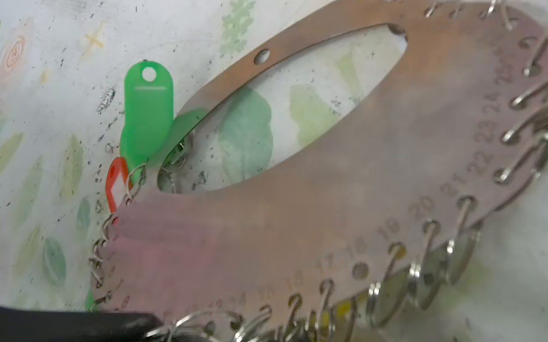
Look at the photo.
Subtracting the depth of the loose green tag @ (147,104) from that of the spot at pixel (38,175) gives 10.5 cm.
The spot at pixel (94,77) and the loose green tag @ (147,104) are 11.8 cm apart.
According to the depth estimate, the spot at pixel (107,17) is 27.9 cm from the camera.
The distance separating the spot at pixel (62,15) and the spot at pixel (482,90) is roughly 33.6 cm.
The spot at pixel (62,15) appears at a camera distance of 32.5 cm.
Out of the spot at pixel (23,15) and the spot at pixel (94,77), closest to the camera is the spot at pixel (94,77).
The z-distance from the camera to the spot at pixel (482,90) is 10.6 cm.
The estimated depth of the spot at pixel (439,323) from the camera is 11.6 cm.
